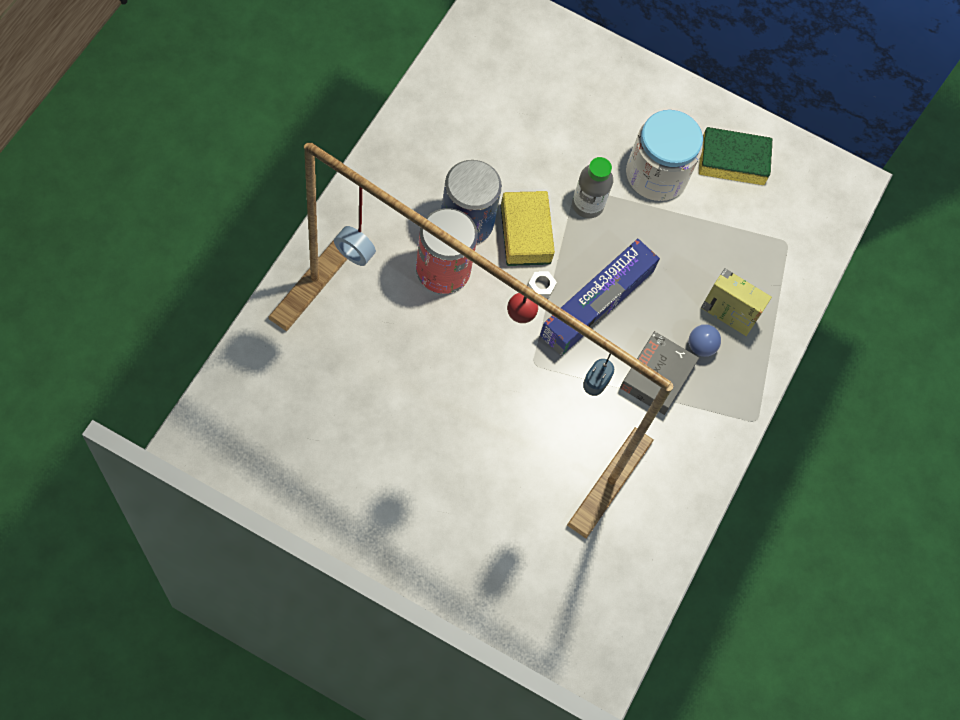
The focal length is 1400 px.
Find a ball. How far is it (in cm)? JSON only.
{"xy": [704, 340], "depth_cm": 183.5}
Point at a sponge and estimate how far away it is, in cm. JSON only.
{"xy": [527, 228], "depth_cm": 188.0}
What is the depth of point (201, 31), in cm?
281.3
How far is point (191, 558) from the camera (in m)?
1.871
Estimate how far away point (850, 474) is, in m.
2.579
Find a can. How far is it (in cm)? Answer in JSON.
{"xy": [442, 260], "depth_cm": 177.6}
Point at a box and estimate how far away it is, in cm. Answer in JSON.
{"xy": [735, 302], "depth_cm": 183.3}
